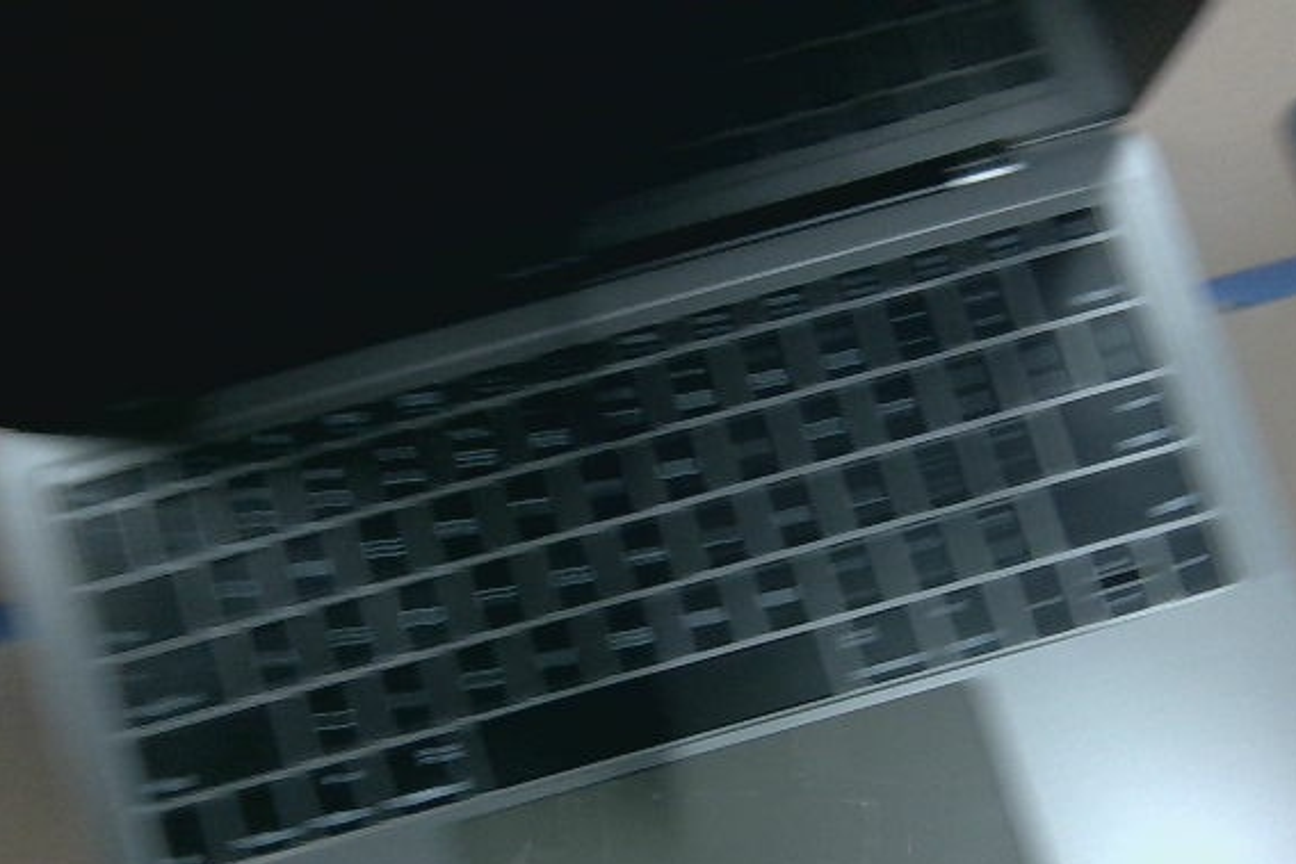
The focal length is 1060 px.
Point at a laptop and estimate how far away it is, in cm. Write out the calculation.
Location: (758, 659)
Endpoints: (49, 708), (1243, 404)
Size in the image = √((1243 - 49)² + (708 - 404)²) = 1232 px
Actual size ≈ 30.8 cm
Depth = focal length · actual size / size in the image = 1060 · 30.8 / 1232 = 26.5 cm
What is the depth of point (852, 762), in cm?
25.6
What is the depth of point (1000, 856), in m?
0.254
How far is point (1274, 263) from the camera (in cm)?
27.6
